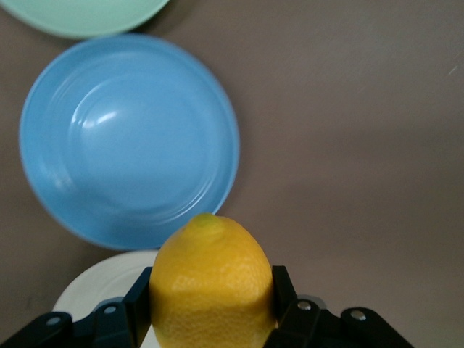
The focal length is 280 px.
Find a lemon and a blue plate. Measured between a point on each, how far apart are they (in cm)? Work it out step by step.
Lemon: at (212, 277), depth: about 12.0 cm
Blue plate: at (129, 141), depth: about 27.0 cm
Difference in the image plane: about 11.9 cm
Depth difference = 27.0 - 12.0 = 15.0 cm
Distance = sqrt(difference in the image plane^2 + depth difference^2) = sqrt(11.9^2 + 15.0^2) = 19.1 cm
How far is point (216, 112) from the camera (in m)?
0.258
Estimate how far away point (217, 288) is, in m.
0.119
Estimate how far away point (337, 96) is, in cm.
27.8
